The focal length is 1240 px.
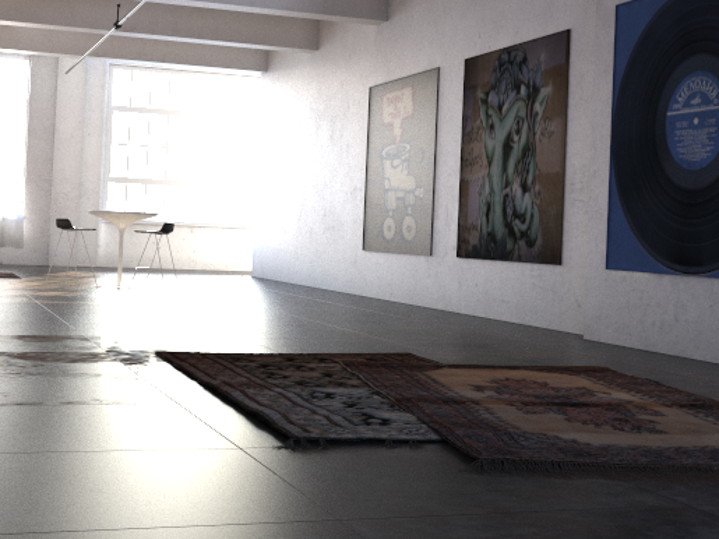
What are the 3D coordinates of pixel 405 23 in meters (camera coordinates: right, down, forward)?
(0.55, -2.97, 14.77)

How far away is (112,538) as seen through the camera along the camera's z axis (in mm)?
3074

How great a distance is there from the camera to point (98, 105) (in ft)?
74.0

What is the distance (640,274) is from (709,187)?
1071 mm

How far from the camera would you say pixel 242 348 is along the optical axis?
813cm

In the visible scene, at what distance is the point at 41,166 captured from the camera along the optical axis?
22262 millimetres

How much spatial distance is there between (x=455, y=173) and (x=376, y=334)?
3931 mm

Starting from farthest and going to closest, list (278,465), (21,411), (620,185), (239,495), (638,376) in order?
(620,185), (638,376), (21,411), (278,465), (239,495)

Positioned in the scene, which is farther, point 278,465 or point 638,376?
point 638,376

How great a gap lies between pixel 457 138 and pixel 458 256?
4.17 ft

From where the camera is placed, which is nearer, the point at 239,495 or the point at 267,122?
the point at 239,495

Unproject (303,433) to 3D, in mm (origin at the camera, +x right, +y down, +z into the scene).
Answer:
(-204, 600, 4577)

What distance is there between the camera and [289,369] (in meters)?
6.82

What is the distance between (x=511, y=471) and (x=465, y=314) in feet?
28.3

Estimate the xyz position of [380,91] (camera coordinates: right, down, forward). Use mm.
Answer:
(263, -2248, 15508)

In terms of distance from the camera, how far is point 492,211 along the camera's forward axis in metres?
12.4

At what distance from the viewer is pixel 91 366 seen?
22.1ft

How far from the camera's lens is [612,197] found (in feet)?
32.1

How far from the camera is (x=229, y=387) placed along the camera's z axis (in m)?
5.83

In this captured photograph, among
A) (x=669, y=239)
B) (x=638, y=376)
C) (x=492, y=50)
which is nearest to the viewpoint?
(x=638, y=376)

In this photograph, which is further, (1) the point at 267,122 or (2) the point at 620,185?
(1) the point at 267,122

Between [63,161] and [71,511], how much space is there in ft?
64.5

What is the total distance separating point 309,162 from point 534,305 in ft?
24.5
